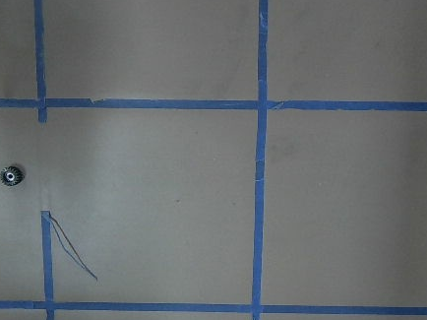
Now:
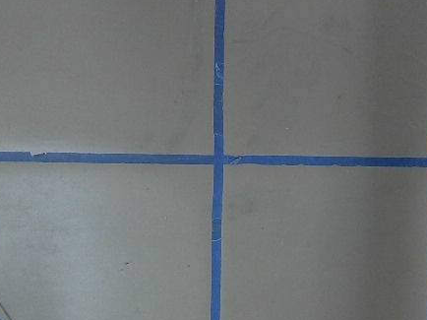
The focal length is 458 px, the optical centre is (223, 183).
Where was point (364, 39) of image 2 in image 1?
out of view
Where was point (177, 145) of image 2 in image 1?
[224, 91]
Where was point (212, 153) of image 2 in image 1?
[256, 98]
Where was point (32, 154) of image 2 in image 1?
[92, 100]
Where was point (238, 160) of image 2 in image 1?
[280, 106]
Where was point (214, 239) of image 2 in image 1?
[258, 179]
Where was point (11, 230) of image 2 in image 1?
[74, 170]
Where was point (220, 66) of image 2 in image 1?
[264, 16]
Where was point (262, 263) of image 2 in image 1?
[301, 202]
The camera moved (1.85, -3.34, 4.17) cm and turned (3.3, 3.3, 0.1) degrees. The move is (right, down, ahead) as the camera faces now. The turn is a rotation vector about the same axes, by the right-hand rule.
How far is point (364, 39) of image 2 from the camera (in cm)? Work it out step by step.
In image 1: out of view, so can't triangulate
Depth by eye ≈ 46.9 cm
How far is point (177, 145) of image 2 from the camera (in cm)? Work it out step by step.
In image 1: (224, 91)
Lens distortion: small
Corrected for the turn = (224, 91) rotated by (-3.3, -3.3, -0.1) degrees = (198, 118)
Shift in y = 118 - 145 = -27 px
Pixels from centre = 118 - 183 = -65 px
Depth = (focal length * move down - pixels from centre * move ahead) / shift = (458 * (-3.34) - (-65) * 4.17) / (-27) = (-1529.72 - (-271.05)) / (-27) = -1258.67 / (-27) = 46.6 cm
